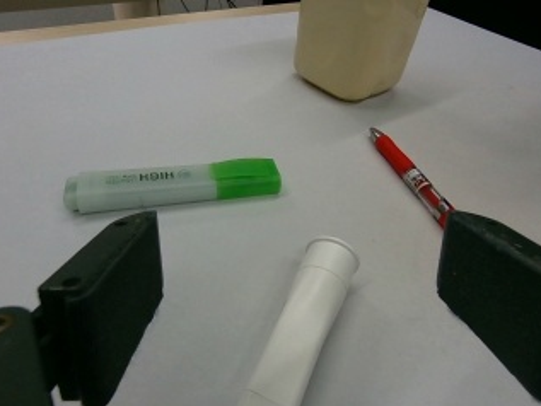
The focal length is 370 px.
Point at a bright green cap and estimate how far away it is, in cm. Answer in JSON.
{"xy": [248, 176], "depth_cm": 22.2}
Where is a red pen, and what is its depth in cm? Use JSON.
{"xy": [415, 179], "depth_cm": 24.2}
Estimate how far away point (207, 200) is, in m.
0.219
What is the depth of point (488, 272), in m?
0.080
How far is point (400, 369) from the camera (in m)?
0.158
